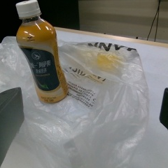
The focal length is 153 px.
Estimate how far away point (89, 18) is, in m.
1.79
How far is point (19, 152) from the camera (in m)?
0.21
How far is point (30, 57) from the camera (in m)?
0.22
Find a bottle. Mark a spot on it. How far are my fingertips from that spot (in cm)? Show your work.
Where the fingertips would meet: at (89, 92), depth ≈ 11.2 cm
Bottle: at (41, 55), depth ≈ 22.4 cm
Ahead = object depth - fingertip depth = 22.4 - 11.2 = 11.2 cm
Right of the fingertips ≈ -6.1 cm
Down from the fingertips ≈ -4.8 cm
Total distance = √(ahead² + right² + down²) = √(11.2² + (-6.1)² + (-4.8)²) = 13.6 cm
